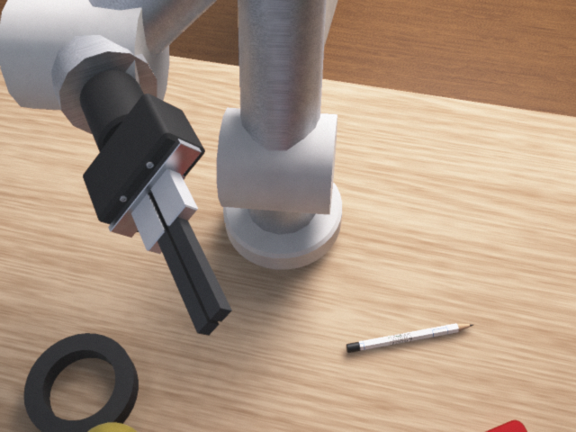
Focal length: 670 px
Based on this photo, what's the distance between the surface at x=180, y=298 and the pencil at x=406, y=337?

262 millimetres.

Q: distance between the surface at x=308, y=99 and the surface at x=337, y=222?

184 millimetres.

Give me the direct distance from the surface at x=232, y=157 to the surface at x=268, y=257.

144 millimetres.

